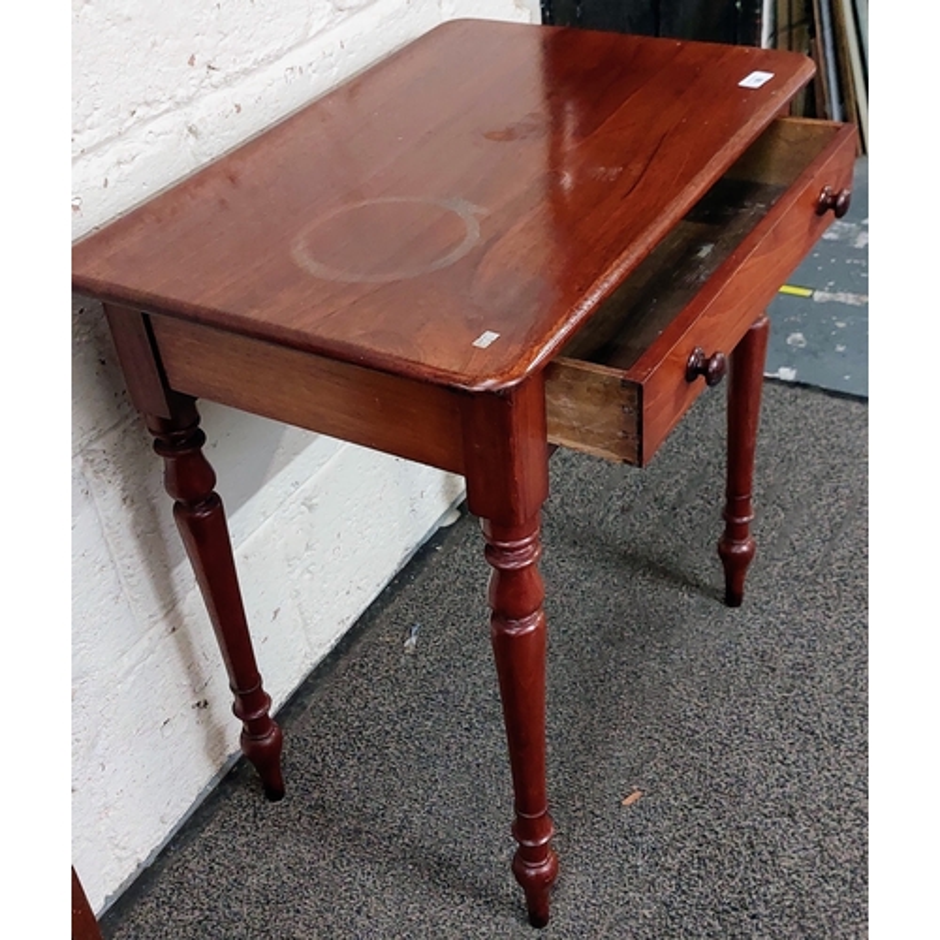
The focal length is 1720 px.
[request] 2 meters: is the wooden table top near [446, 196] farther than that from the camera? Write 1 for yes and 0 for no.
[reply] 0
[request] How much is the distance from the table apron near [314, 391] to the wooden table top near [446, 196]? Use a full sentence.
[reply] Taking depth into account, the table apron near [314, 391] and the wooden table top near [446, 196] are 25.6 centimeters apart.
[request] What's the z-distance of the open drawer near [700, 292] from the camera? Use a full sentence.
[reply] The depth of the open drawer near [700, 292] is 163.3 centimeters.
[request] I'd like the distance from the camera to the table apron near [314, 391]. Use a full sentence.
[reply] The table apron near [314, 391] sits 160.2 centimeters from the camera.
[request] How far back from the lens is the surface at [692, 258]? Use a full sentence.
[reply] Looking through the camera, the surface at [692, 258] is about 187.4 centimeters away.
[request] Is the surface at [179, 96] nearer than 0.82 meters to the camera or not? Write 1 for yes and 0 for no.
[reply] 0
